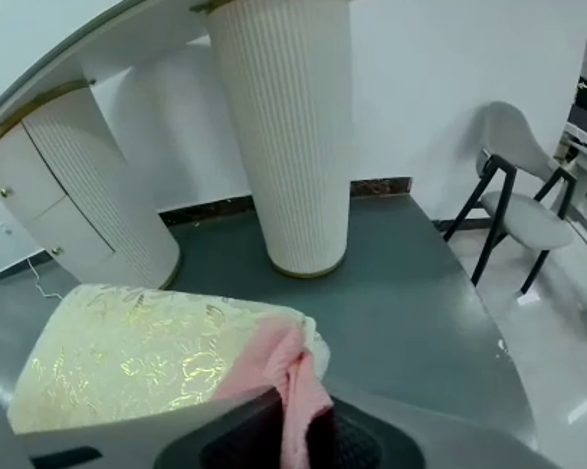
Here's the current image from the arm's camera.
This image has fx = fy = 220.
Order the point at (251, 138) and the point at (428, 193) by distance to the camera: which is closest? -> the point at (251, 138)
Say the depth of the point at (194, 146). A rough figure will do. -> roughly 852 mm
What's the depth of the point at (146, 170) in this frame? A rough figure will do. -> roughly 883 mm
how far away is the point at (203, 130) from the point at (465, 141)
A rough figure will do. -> roughly 1149 mm
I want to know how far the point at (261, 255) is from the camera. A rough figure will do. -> roughly 825 mm
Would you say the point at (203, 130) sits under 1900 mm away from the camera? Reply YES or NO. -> YES
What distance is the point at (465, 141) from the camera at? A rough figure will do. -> roughly 851 mm
